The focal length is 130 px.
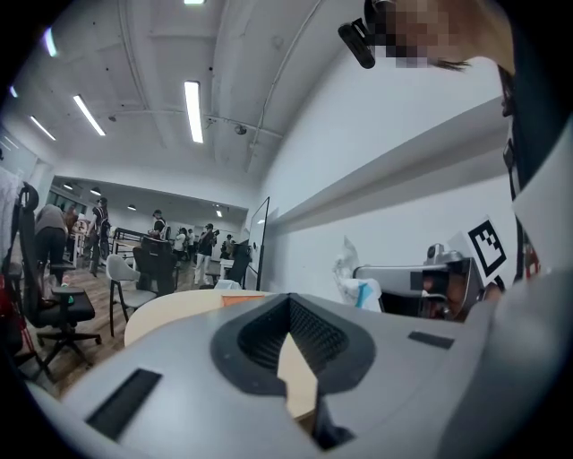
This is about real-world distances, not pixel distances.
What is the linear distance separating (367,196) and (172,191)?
379.4cm

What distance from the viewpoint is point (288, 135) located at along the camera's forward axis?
181.9 centimetres

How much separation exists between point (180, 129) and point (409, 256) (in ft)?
13.05

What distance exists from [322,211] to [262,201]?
5.885 feet

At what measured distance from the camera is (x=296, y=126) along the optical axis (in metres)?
1.56

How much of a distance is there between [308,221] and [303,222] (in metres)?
0.10

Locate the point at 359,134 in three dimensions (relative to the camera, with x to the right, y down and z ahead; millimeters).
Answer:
(380, -497, 568)

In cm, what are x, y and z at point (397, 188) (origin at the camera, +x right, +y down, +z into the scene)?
(53.0, -19.3, 52.1)

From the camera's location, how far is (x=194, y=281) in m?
2.83

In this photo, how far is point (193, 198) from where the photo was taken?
286.1cm

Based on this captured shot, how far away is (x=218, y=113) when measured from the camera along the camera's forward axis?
1728 mm

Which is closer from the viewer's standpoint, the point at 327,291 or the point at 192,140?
the point at 327,291

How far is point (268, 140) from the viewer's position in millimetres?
2263

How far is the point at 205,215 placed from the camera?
457.5 centimetres

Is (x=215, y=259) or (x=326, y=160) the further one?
(x=215, y=259)

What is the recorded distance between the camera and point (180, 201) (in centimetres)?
414.3

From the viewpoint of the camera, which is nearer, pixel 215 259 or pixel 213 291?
pixel 213 291
